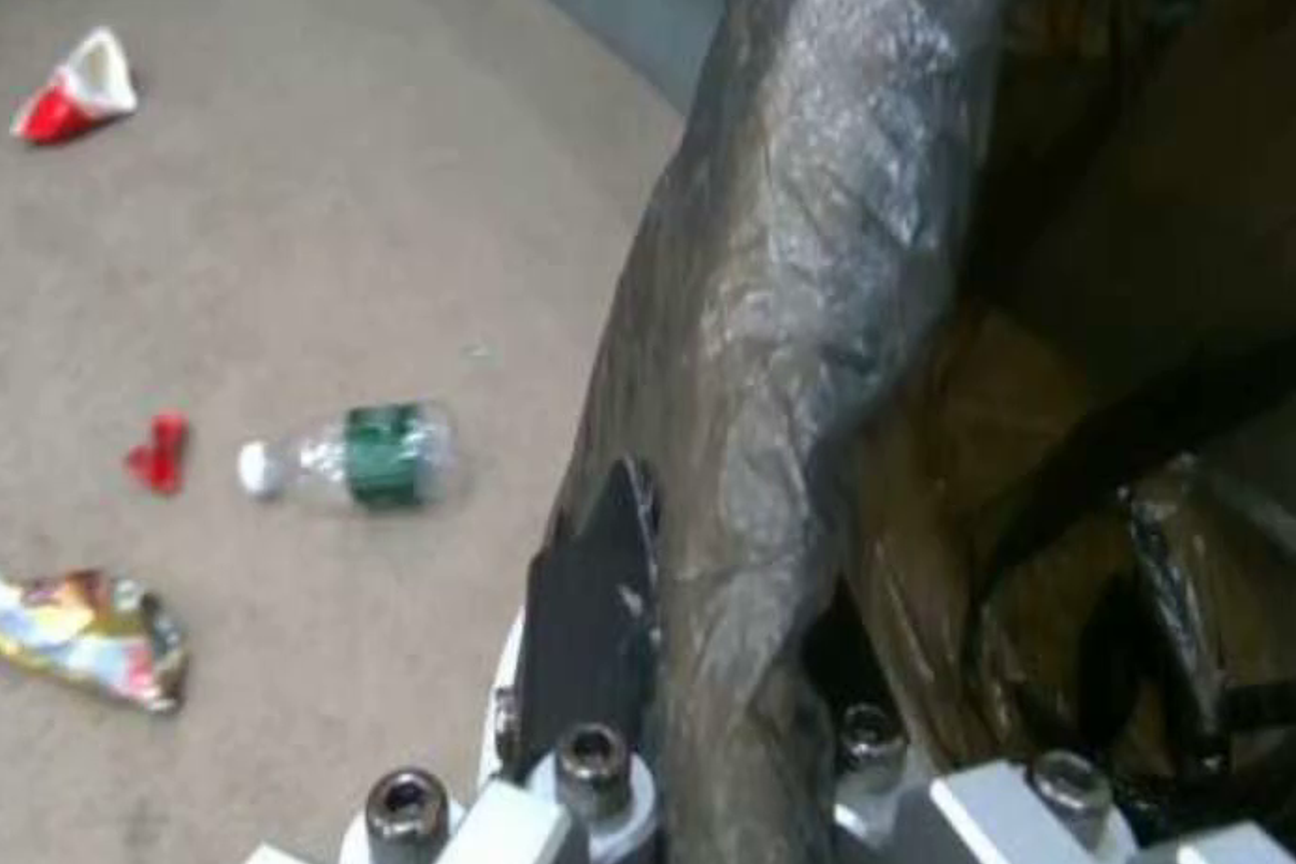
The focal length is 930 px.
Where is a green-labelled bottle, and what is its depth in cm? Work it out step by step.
Location: (369, 457)
Edges: (238, 473), (459, 450)
Apparent size = √((459 − 238)² + (473 − 450)²) = 222 px
Real size ≈ 17.7 cm
Distance from the camera = focal length × real size ÷ apparent size = 930 × 17.7 ÷ 222 = 74.1 cm
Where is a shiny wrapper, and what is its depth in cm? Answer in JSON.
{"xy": [66, 625], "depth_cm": 65.4}
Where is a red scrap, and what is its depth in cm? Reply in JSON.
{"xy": [158, 451], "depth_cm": 76.0}
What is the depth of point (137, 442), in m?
0.779
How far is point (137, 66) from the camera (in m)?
1.150
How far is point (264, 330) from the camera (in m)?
0.853
